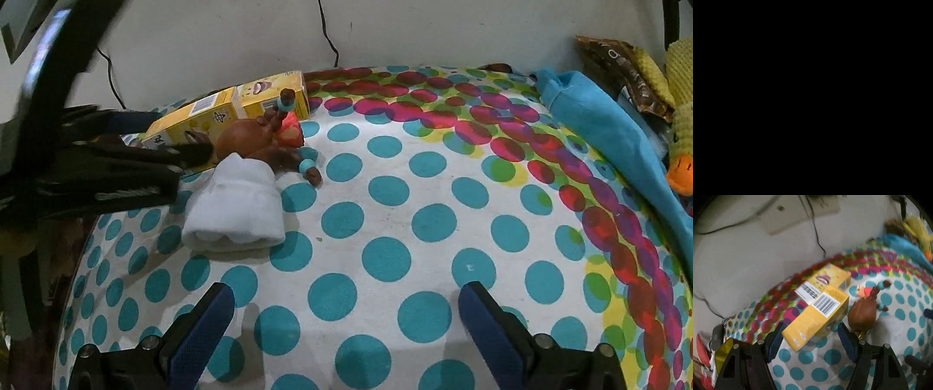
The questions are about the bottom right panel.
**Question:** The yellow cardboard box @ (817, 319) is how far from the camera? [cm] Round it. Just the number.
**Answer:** 9

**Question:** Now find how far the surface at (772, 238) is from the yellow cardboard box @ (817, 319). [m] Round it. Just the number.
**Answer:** 0.17

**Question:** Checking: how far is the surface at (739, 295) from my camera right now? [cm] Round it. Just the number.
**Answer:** 20

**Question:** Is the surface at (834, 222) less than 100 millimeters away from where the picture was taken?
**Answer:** No.

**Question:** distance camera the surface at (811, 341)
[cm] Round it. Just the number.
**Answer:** 9

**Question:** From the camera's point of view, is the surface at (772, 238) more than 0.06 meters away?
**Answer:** Yes.

